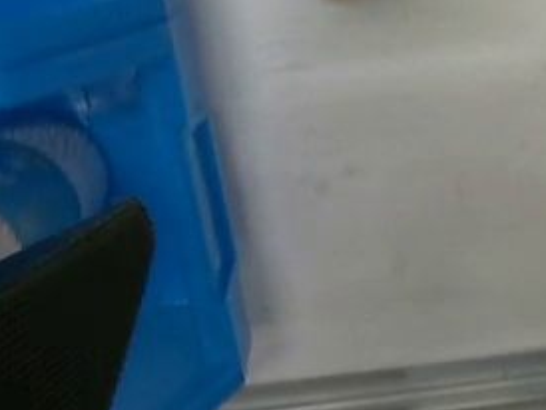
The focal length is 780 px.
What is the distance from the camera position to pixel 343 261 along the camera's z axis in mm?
369

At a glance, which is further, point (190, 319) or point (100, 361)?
point (190, 319)

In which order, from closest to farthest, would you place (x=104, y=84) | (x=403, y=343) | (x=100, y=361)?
1. (x=100, y=361)
2. (x=104, y=84)
3. (x=403, y=343)

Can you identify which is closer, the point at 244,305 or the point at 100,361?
the point at 100,361

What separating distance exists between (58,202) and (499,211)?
0.614ft

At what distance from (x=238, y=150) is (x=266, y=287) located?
0.069 m

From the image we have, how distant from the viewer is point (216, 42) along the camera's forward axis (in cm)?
33.3

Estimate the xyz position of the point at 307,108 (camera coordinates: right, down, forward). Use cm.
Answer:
(1.5, -4.2, 34.1)

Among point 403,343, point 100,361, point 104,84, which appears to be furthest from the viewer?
point 403,343

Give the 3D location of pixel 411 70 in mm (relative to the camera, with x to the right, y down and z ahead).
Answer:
(59, -58, 329)

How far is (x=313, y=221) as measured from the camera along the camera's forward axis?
1.188ft

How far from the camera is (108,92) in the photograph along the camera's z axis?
34.4 cm

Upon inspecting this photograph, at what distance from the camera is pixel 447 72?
0.328 metres

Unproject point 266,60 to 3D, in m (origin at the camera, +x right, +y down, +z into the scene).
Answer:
(-0.003, -0.062, 0.334)

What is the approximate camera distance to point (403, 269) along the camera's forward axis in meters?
0.368

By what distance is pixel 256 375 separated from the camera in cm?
39.8

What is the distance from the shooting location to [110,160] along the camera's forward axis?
357mm

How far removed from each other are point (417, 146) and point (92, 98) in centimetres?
14.1

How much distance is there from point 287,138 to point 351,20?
0.195 feet

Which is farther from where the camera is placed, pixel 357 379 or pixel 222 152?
pixel 357 379

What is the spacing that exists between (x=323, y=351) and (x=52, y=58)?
8.13 inches

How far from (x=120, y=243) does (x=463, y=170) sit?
0.232 m

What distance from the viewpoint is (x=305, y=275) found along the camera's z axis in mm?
373
